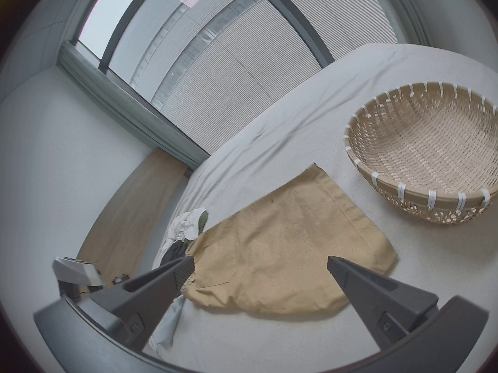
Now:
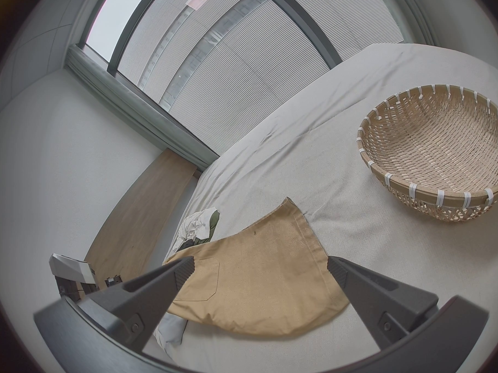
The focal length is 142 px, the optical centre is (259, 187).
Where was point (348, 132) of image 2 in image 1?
[337, 130]
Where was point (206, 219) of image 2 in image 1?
[195, 219]
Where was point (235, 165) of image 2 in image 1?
[225, 165]
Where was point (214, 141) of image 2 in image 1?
[205, 141]
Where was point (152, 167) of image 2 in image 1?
[143, 167]
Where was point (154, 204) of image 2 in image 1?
[144, 204]
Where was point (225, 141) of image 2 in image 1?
[216, 141]
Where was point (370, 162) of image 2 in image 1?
[356, 161]
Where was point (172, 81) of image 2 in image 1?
[164, 79]
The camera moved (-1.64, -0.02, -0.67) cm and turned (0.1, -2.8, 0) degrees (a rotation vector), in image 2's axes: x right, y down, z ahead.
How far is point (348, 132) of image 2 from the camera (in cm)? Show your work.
In image 1: (337, 130)
Lens distortion: too large to triangulate
Estimated depth ≈ 32.7 cm
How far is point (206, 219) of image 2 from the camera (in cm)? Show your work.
In image 1: (195, 219)
Lens distortion: small
Corrected for the turn = (195, 219) rotated by (-0.1, 2.8, 0) degrees = (203, 219)
Disparity in x = 203 − 206 = -3 px, too small to triangulate
Estimated depth ≈ 58.5 cm
